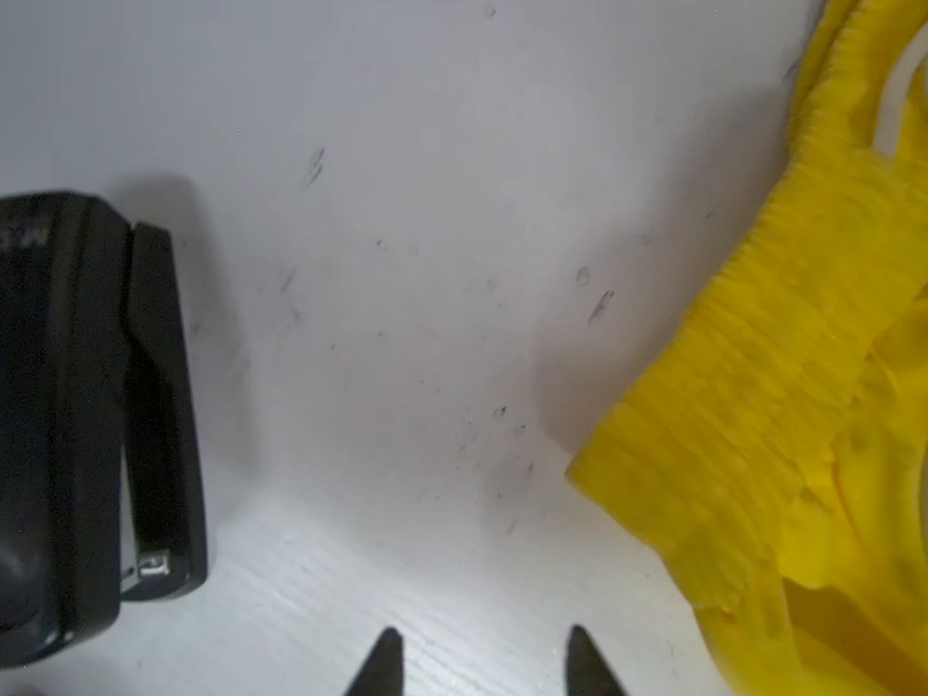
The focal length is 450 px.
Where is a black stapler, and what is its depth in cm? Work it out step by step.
Location: (64, 429)
Edge pixels: (51, 191), (74, 642)
Apparent size = sqrt((74 - 51)^2 + (642 - 191)^2) = 452 px
Actual size: about 9.7 cm
Depth = focal length * actual size / apparent size = 450 * 9.7 / 452 = 9.7 cm
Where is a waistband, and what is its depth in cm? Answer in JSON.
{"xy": [778, 359], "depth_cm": 10.9}
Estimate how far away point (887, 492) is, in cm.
12.2
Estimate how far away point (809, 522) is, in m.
0.12
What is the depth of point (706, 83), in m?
0.14
